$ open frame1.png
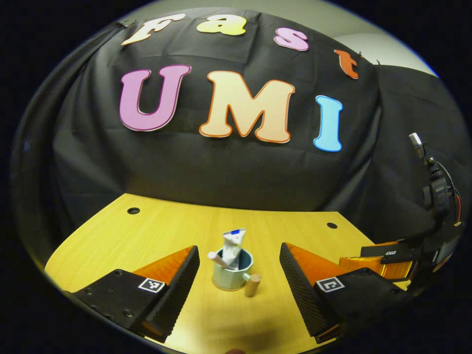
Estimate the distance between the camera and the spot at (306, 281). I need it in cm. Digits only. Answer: 7.4
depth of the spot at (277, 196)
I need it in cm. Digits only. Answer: 69.9
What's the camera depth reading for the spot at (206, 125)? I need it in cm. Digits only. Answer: 53.7
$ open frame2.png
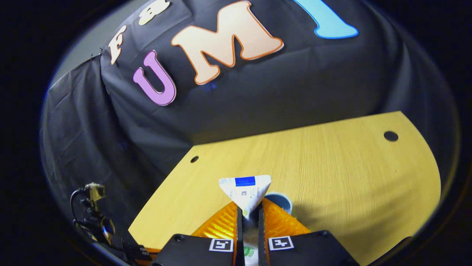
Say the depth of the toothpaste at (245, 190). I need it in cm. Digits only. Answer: 10.9
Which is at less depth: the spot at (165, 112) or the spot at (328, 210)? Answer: spot at (328, 210)
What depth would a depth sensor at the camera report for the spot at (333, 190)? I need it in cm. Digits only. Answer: 22.6
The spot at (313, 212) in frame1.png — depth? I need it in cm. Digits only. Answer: 73.2
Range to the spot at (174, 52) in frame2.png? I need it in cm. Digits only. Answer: 48.2
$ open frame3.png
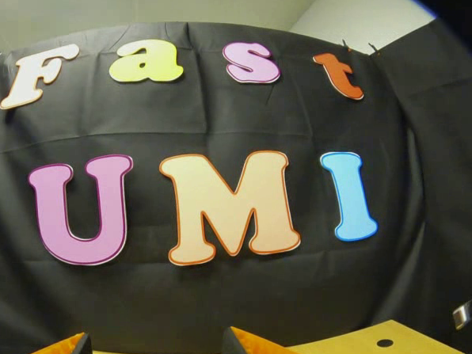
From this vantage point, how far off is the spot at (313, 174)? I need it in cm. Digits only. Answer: 69.5
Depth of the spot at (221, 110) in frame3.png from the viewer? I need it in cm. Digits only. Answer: 67.3
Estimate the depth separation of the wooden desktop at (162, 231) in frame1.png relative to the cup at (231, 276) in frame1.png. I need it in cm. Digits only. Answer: 20.6
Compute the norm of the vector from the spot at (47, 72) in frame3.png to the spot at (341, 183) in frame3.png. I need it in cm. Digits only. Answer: 94.9
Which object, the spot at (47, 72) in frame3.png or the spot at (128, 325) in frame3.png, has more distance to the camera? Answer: spot at (47, 72) in frame3.png
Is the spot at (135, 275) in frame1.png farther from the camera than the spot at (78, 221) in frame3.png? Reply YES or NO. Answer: NO.
